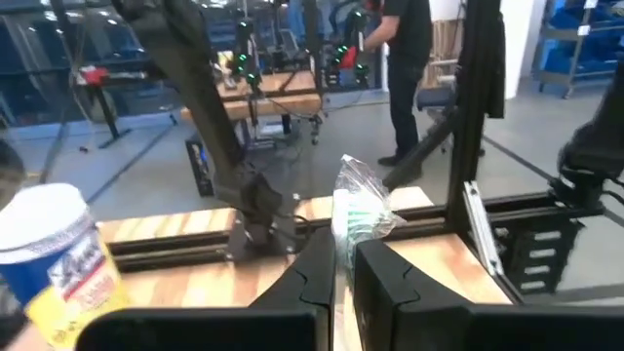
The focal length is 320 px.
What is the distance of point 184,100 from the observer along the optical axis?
42.2cm

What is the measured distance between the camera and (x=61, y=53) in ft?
13.087

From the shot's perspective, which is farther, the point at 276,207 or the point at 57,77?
the point at 57,77

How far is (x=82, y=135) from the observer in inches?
171.35

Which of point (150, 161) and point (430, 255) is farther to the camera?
point (150, 161)

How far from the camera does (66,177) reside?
313.9 centimetres

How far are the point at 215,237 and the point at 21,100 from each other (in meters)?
5.208

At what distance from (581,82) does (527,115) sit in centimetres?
107.9

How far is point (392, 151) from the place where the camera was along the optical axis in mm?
2987

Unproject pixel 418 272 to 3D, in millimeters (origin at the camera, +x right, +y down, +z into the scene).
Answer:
(24, 21, 72)

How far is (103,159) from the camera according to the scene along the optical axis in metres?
3.545

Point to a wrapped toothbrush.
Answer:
(359,209)

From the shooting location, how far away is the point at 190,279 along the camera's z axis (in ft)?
1.773

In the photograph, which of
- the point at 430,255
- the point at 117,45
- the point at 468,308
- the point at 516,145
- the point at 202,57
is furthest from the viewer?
the point at 117,45

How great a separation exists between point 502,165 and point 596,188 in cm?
231.9

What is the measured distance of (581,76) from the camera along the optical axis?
12.648ft

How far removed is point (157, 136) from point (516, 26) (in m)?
4.666

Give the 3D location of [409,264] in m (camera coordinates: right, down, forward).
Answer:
(0.023, 0.021, 0.076)
